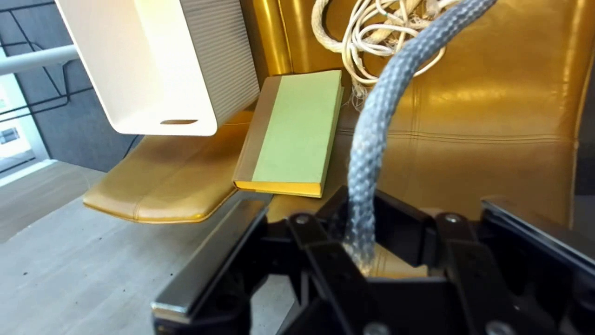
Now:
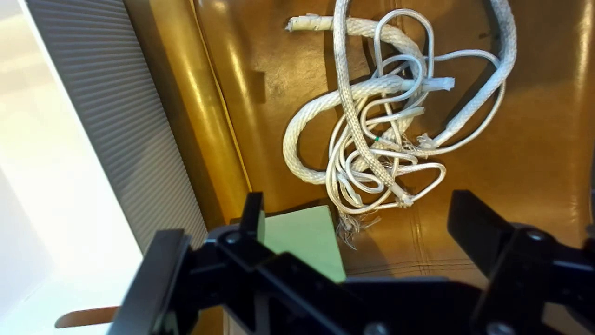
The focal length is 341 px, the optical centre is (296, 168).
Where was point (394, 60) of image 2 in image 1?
out of view
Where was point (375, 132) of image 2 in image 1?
[389, 10]
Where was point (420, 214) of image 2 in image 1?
[421, 87]
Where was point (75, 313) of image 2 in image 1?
[171, 120]
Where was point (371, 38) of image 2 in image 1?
out of view
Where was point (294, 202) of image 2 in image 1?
[319, 67]
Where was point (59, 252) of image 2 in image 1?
[169, 87]
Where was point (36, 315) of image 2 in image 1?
[150, 117]
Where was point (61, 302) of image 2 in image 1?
[165, 115]
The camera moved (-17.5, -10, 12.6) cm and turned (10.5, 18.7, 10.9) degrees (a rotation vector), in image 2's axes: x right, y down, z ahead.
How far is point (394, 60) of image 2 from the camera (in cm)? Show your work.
Match in image 1: out of view, so can't triangulate
Depth ≈ 39.8 cm
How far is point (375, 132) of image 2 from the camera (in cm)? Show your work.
Match in image 1: (389, 10)
Lens distortion: small
Without the rotation = (389, 10) rotated by (-10.5, -18.7, -10.9) degrees = (251, 80)
Disparity in x = 251 - 375 = -124 px
Pixels from centre = 251 - 296 = -45 px
Depth = (focal length × move right - pixels from centre × move ahead) / disparity = (341 × (-17.5) - (-45) × 12.6) / (-124) = (-5967.5 - (-567)) / (-124) = -5400.5 / (-124) = 43.6 cm
